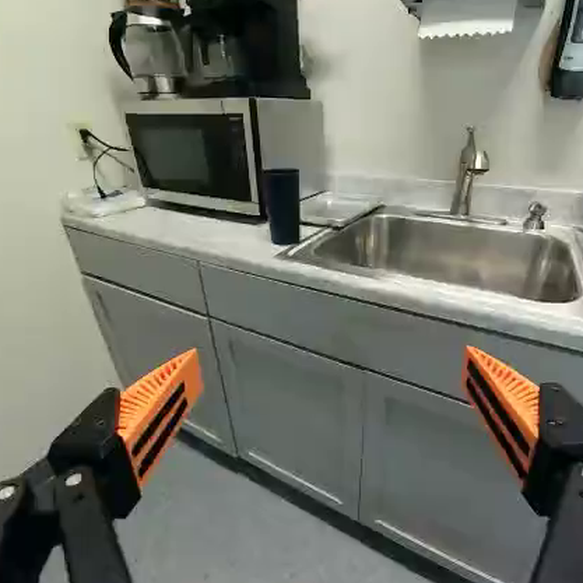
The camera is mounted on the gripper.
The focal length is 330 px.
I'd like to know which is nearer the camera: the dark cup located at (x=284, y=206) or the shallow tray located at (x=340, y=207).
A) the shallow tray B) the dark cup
B
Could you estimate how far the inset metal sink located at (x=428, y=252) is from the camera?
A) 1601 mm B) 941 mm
B
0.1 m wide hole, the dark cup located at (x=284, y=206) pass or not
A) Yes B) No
A
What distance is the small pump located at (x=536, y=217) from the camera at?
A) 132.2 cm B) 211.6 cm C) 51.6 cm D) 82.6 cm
D
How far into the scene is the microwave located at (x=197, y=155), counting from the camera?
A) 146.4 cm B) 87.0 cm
B
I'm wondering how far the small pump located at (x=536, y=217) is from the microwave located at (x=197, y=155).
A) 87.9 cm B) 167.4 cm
A
